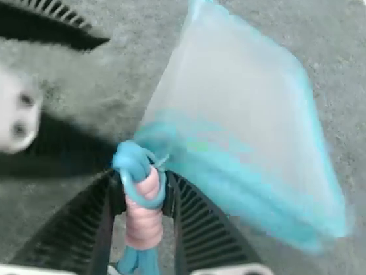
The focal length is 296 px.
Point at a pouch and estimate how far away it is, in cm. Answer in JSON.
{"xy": [242, 139], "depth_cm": 24.3}
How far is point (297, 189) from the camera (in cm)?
24.6
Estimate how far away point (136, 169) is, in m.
0.12
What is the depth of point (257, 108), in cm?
26.7
